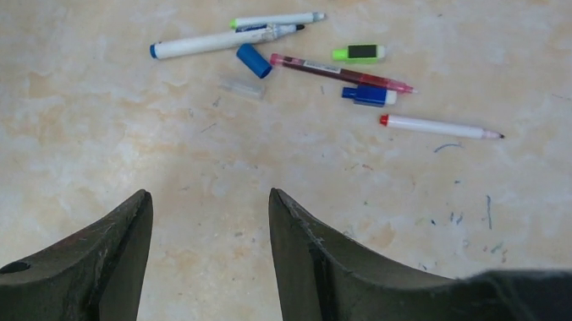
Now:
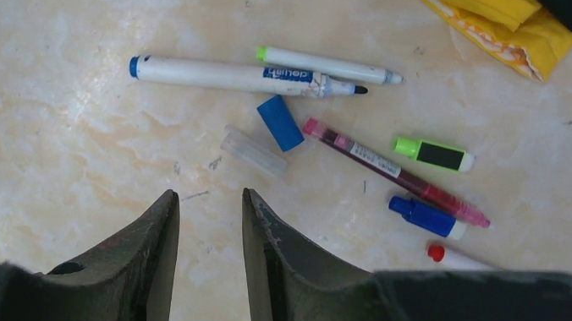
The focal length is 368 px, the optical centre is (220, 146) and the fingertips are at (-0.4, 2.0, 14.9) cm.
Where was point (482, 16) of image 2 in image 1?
out of view
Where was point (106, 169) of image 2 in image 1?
[141, 127]
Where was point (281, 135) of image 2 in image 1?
[255, 64]
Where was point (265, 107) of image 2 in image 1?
[240, 51]
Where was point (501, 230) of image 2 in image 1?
[423, 92]
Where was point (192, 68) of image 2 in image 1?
[190, 41]
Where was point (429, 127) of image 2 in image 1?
[353, 40]
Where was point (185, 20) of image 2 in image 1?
[182, 19]
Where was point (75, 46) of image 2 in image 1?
[112, 52]
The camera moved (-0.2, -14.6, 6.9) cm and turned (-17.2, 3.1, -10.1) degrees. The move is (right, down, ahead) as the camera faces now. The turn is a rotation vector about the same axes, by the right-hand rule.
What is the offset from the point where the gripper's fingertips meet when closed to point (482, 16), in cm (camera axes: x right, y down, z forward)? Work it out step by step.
In image 1: out of view, so can't triangulate
Depth by eye ≈ 18.8 cm
Right of the camera ≈ 13.6 cm
Down from the camera ≈ -6.7 cm
From the fingertips = (right, down, depth) - fingertips = (13.6, -6.7, 18.8) - (-0.4, 2.0, 14.9) = (14.0, -8.7, 3.9) cm
Is that point where the fingertips would close? no
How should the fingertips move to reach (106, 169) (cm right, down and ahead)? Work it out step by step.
In image 1: (141, 127)
Lens distortion: small
Without the rotation = (141, 127) rotated by (17.2, -3.1, 10.1) degrees = (129, -7)
Disparity in y = -7 - 169 = -176 px
Pixels from centre = -7 - 146 = -153 px
Depth = (focal length * move down - pixels from centre * move ahead) / disparity = (368 * (-14.6) - (-153) * 6.9) / (-176) = (-5372.8 - (-1055.7)) / (-176) = -4317.1 / (-176) = 24.5 cm
Right of the camera = (x - centre x) * depth / focal length = (106 - 220) * 24.5 / 368 = -7.6 cm
Down from the camera = (y - centre y) * depth / focal length = (169 - 146) * 24.5 / 368 = 1.5 cm
From the fingertips = (right, down, depth) - fingertips = (-7.6, 1.5, 24.5) - (-0.4, 2.0, 14.9) = (-7.2, -0.5, 9.6) cm
Is that point where the fingertips would close? no
